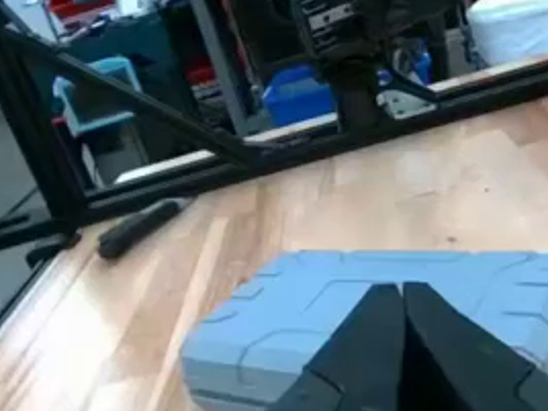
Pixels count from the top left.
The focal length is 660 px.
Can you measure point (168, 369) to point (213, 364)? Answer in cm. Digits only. 10.9
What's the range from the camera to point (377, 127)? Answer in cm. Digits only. 72.1
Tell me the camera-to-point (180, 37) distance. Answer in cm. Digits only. 260.9
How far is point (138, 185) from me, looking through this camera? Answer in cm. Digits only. 77.1
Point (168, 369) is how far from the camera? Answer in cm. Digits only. 44.5
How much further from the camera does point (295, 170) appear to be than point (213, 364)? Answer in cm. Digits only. 38.3
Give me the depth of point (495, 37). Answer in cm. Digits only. 165.2
